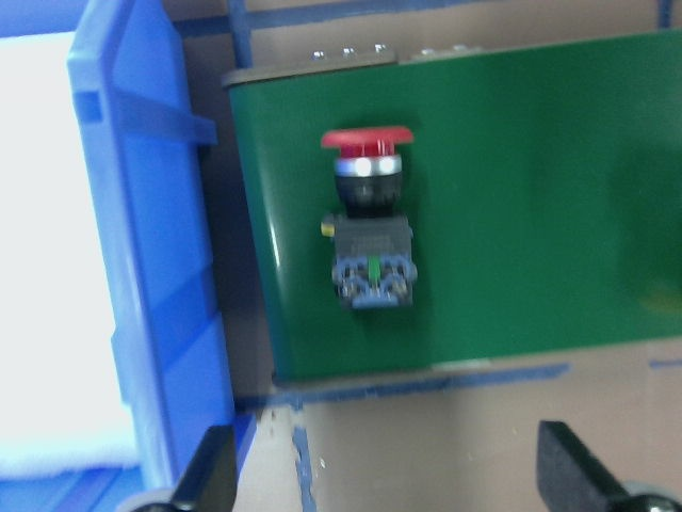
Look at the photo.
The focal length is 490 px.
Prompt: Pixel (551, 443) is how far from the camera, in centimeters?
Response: Somewhere near 13.4 centimeters.

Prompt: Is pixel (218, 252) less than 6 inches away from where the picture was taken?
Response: No.

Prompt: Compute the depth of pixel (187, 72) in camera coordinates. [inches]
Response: About 11.4 inches.

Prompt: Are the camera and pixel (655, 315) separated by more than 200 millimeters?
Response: Yes.

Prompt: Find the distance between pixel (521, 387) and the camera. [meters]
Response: Pixel (521, 387) sits about 0.327 meters away.

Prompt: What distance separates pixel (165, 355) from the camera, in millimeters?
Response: I'd estimate 195 millimeters.

